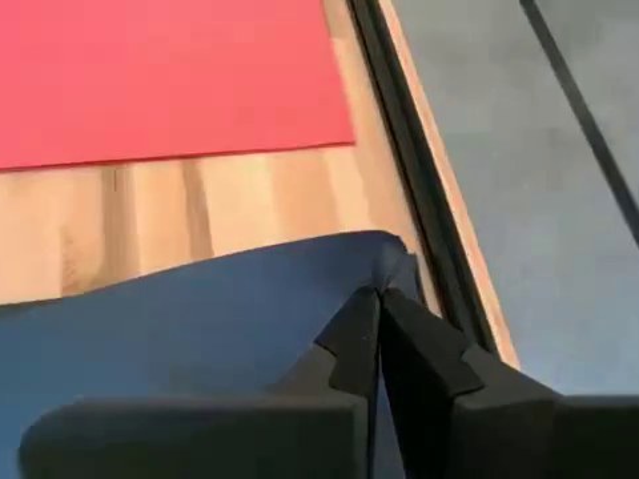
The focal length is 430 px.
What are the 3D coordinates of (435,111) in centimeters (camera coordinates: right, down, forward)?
(36.7, -40.3, 133.4)

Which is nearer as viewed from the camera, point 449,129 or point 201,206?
point 201,206

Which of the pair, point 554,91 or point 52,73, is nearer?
point 52,73

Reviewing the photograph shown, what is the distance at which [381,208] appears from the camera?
0.309m

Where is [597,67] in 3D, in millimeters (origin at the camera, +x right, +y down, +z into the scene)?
(1037, -643, 1550)

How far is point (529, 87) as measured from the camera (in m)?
1.446

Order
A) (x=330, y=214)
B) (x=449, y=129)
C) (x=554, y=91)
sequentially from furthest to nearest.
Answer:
(x=554, y=91)
(x=449, y=129)
(x=330, y=214)

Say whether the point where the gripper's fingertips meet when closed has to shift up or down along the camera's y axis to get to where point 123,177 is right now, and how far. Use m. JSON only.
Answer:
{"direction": "up", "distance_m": 0.059}

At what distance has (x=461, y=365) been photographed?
0.216 ft

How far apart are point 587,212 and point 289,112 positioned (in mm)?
1288

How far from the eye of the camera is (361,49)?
364 mm

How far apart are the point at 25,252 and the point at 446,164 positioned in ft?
0.933

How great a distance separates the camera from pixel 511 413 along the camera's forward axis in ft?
0.142

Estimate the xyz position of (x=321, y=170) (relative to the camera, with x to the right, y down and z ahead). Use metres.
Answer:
(0.002, -0.050, 0.313)

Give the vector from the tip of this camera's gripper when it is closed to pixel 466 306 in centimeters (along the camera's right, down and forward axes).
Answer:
(8.0, 2.5, 16.6)

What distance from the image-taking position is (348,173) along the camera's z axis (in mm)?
316

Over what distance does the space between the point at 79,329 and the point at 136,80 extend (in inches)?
7.38

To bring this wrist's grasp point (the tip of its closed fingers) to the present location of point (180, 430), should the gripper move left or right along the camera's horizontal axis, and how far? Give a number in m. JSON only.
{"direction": "left", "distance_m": 0.026}

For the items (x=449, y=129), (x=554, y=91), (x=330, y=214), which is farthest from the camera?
(x=554, y=91)

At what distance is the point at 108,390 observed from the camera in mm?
220

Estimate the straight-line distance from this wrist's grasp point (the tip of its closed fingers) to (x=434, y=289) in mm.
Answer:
189

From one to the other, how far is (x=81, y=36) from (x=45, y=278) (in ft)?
0.615

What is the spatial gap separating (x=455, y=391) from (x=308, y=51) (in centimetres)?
34.6

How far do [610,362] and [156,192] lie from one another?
127.6 centimetres

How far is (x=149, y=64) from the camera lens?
12.80 inches

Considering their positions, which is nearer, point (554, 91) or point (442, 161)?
point (442, 161)

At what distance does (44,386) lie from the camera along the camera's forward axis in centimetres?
22.0
